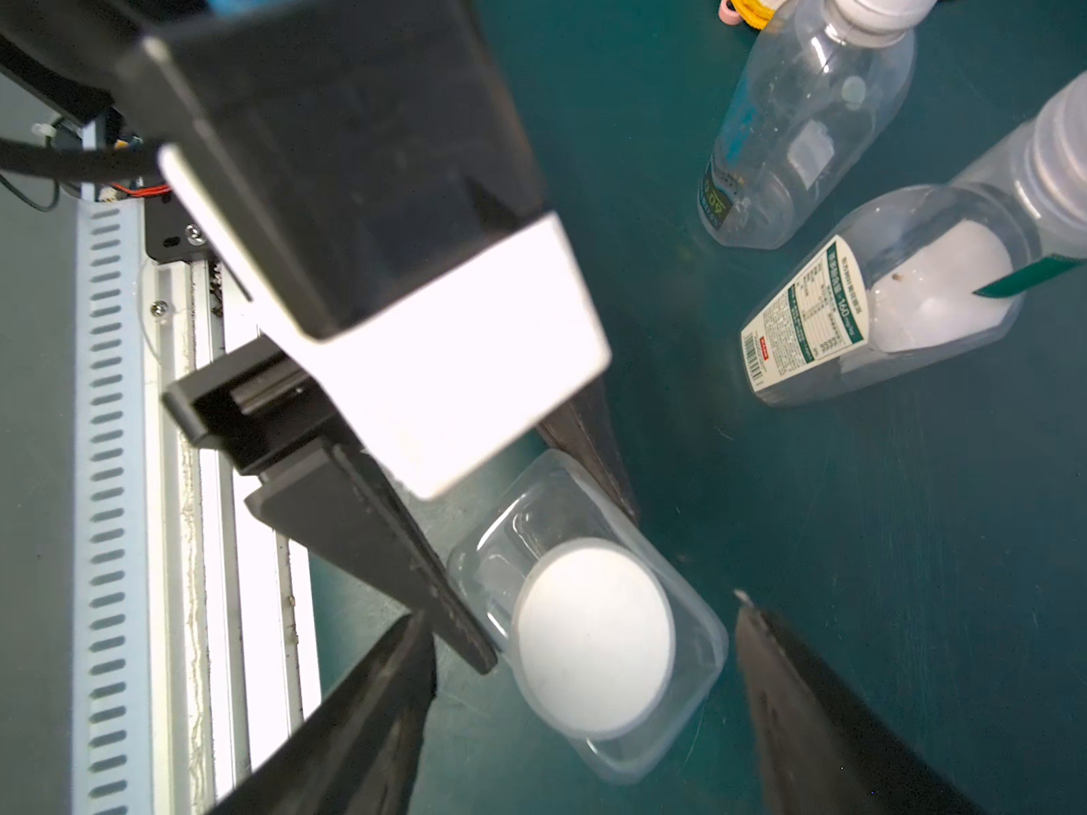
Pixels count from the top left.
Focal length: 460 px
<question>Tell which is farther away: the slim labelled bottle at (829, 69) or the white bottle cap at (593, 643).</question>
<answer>the slim labelled bottle</answer>
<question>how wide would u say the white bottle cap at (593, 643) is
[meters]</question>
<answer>0.036 m</answer>
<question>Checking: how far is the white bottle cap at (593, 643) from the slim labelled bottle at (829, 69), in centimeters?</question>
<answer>22.1 cm</answer>
